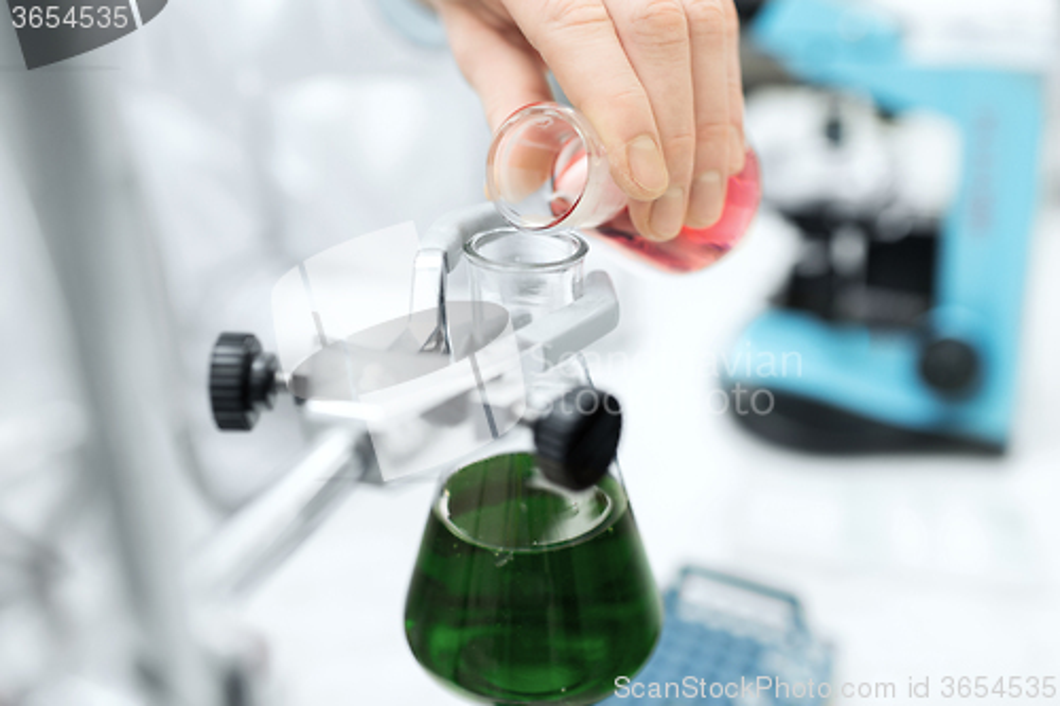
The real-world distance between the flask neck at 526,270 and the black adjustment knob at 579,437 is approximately 0.049 m.
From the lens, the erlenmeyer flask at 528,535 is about 0.326 m away.
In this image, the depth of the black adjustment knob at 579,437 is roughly 0.295 m.
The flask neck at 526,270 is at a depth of 0.301 m.
